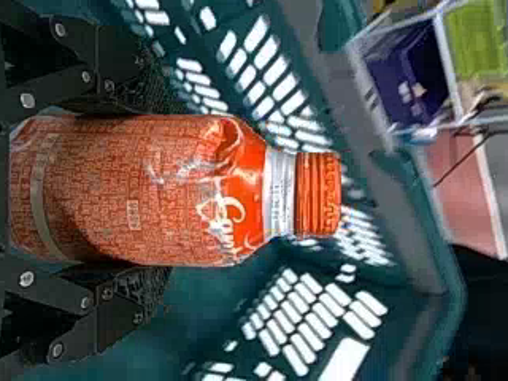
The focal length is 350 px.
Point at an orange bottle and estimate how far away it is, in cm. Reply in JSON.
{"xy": [167, 191], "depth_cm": 12.6}
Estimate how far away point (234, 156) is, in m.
0.127
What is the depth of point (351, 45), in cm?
19.7
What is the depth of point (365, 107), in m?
0.221
